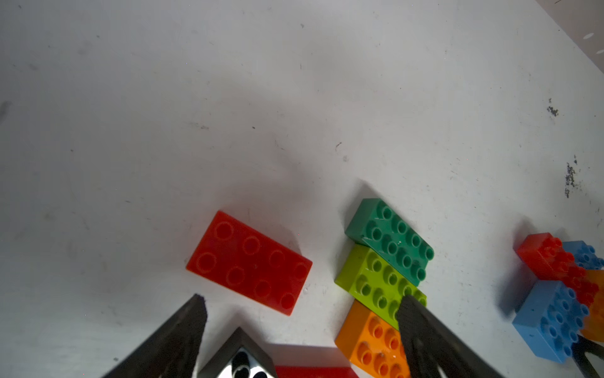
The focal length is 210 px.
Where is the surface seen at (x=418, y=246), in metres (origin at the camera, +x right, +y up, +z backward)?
(0.086, -0.042, -0.155)

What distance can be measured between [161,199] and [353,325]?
14.5 centimetres

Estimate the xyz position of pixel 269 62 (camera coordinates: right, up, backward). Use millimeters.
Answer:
(-22, 82, -151)

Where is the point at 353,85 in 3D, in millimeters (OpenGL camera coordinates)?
(44, 77, -176)

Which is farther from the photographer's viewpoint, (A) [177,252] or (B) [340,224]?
(B) [340,224]

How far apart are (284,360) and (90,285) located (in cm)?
11.6

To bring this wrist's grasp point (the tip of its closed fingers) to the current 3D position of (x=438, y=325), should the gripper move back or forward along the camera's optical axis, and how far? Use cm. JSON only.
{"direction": "back", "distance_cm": 2.1}

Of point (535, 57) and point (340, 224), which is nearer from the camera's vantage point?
point (340, 224)

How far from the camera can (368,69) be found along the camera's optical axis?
0.600ft

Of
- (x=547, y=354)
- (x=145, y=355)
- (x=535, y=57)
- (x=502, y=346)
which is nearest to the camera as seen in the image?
(x=145, y=355)

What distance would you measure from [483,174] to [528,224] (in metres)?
0.094

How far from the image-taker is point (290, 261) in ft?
0.408

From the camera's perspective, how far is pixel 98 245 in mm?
110

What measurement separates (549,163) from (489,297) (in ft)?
0.664

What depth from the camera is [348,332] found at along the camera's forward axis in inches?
5.76

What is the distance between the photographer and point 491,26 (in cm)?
25.8

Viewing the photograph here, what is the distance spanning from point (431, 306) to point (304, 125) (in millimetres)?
182

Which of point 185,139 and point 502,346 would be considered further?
point 502,346

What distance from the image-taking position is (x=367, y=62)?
0.602ft

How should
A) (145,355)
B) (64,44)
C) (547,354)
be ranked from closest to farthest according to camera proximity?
(145,355) < (64,44) < (547,354)

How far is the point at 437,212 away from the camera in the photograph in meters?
0.198

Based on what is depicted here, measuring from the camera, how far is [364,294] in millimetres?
137

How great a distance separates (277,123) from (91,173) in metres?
0.107

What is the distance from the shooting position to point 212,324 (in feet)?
0.409

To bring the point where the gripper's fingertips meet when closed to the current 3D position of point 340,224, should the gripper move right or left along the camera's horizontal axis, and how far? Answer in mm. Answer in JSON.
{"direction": "right", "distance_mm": 30}

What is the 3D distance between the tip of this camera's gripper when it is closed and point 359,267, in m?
0.062

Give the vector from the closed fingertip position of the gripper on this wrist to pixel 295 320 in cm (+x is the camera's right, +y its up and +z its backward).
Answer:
(-0.4, -3.4, -4.7)
